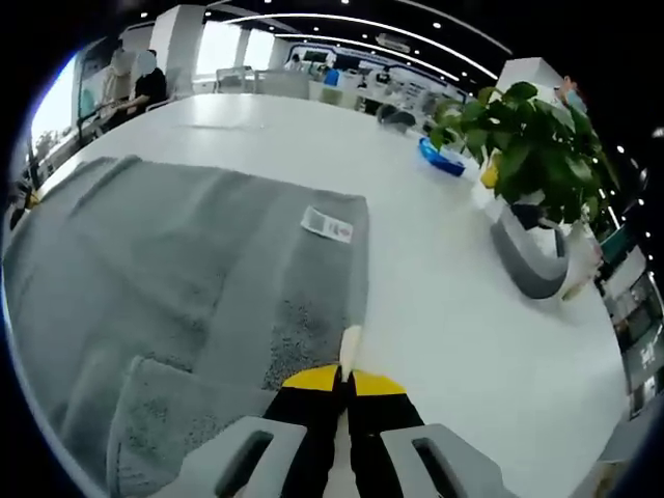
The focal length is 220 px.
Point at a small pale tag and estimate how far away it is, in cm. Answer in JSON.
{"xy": [319, 223], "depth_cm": 20.3}
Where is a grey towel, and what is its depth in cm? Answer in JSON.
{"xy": [185, 267], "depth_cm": 13.5}
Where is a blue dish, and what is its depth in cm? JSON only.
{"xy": [443, 163], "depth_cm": 45.6}
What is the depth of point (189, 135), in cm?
30.1
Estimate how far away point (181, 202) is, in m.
0.176
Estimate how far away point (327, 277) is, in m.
0.164
